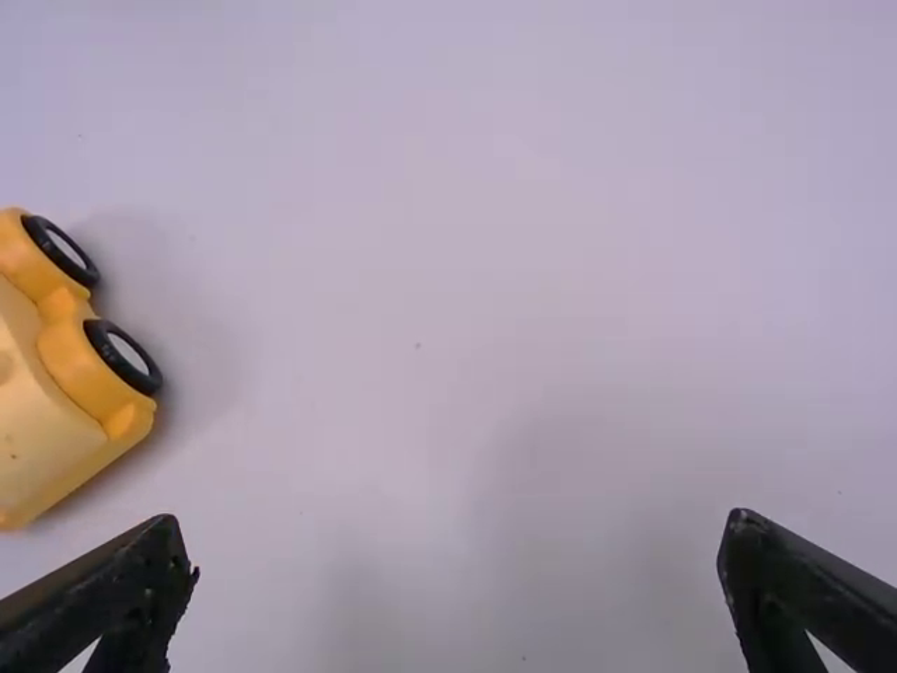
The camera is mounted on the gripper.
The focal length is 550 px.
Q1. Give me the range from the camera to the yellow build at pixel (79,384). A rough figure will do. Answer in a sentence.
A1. From where the picture was taken, the yellow build at pixel (79,384) is about 142 mm away.

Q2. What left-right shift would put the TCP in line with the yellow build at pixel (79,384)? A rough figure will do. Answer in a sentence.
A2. The lateral shift required before the jaws line up with the yellow build at pixel (79,384) is 98 mm to the left.

